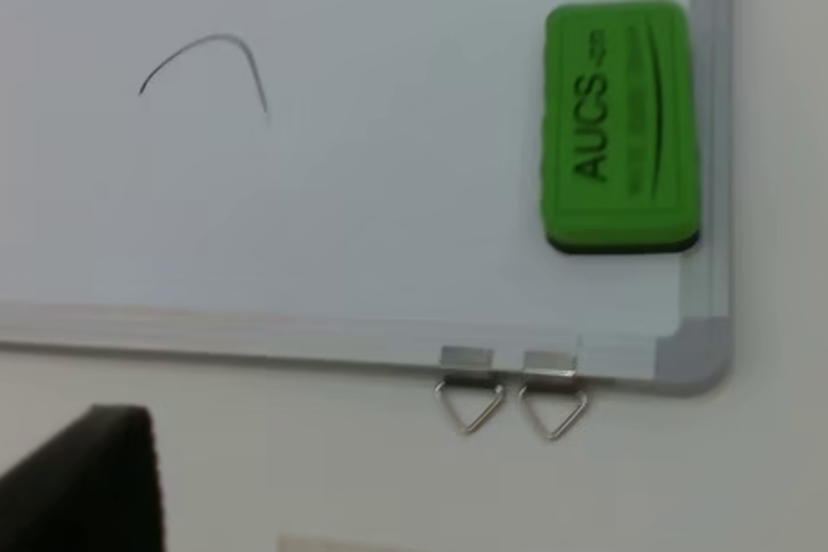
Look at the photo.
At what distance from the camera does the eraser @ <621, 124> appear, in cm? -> 43.3
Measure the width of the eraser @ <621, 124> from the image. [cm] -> 5.9
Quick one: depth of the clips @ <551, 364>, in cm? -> 39.8
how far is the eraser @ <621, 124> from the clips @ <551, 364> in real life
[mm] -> 99
